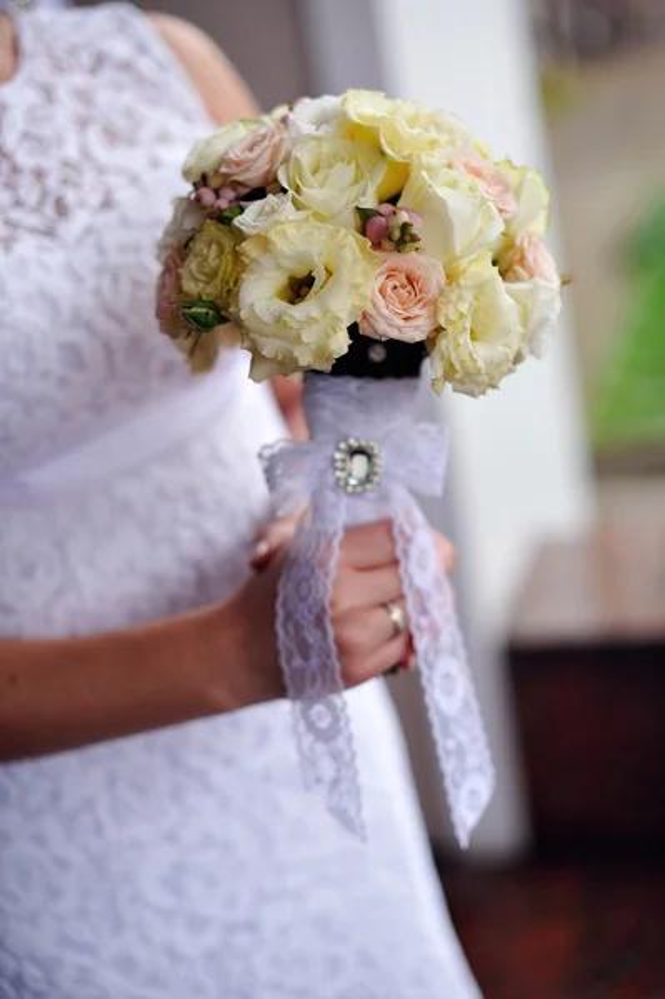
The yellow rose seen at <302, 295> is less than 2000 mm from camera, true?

yes

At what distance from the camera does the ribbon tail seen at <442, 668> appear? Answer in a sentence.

The distance from the camera to the ribbon tail seen at <442, 668> is 1140 mm.

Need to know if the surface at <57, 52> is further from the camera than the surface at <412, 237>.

yes

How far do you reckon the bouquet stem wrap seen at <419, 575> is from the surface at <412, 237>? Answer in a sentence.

The 3D distance between the bouquet stem wrap seen at <419, 575> and the surface at <412, 237> comes to 209 mm.

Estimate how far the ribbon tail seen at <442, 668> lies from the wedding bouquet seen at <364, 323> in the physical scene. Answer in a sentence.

The real-world distance between the wedding bouquet seen at <364, 323> and the ribbon tail seen at <442, 668> is approximately 248 mm.

